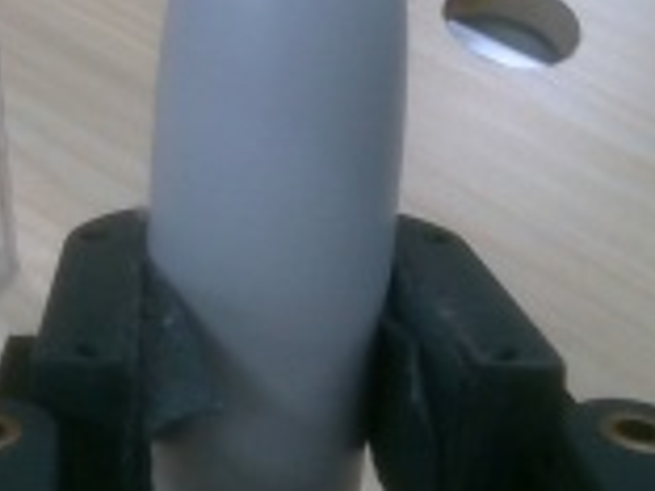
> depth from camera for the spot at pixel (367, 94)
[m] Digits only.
0.082
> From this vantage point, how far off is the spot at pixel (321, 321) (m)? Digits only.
0.087
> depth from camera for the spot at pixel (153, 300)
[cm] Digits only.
8.7
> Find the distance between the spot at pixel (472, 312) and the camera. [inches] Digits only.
3.3
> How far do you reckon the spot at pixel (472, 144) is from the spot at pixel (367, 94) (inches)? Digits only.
9.3
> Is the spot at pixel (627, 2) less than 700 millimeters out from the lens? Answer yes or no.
yes
